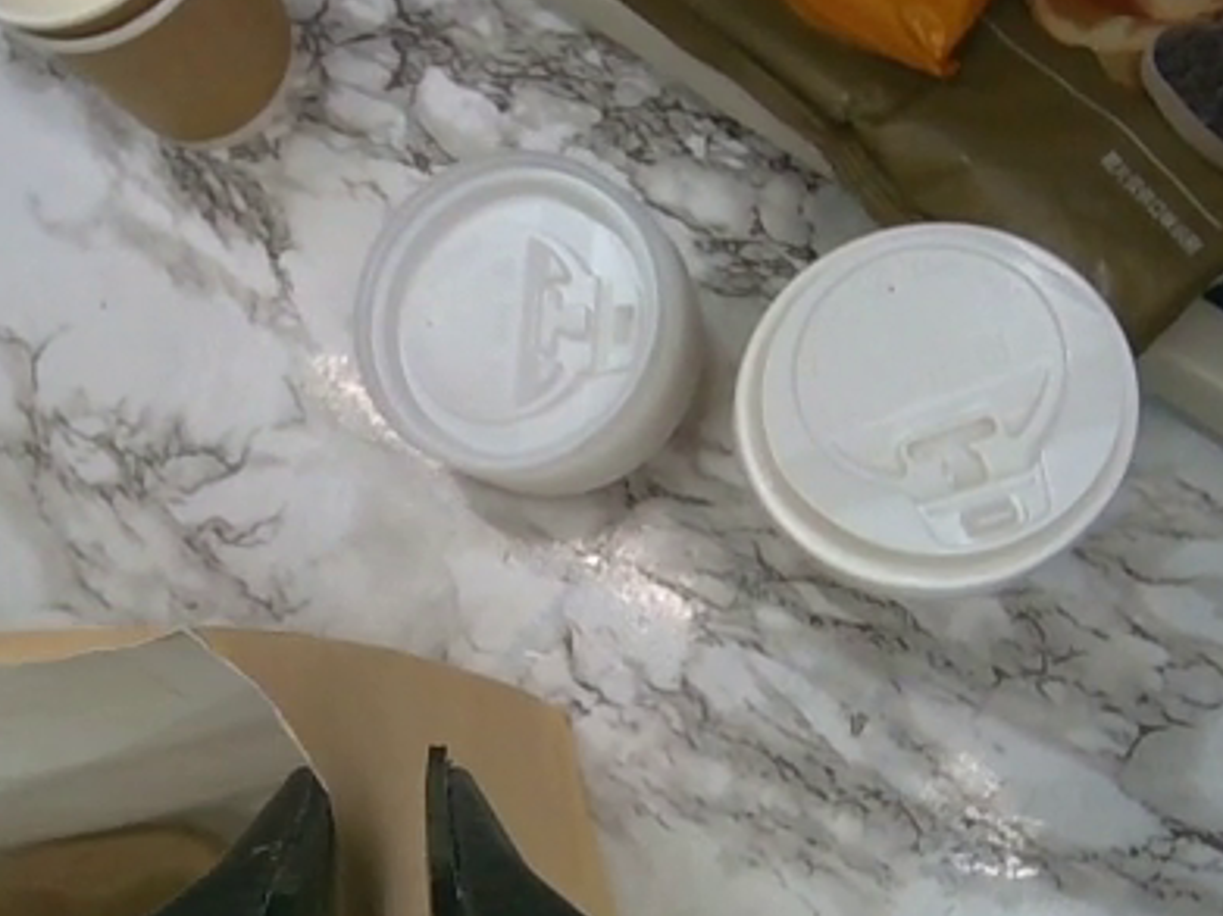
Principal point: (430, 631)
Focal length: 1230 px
**camera frame is x right, y down, z forward. where is the round white plastic lid, in m?**
(0.116, -0.051, 0.280)

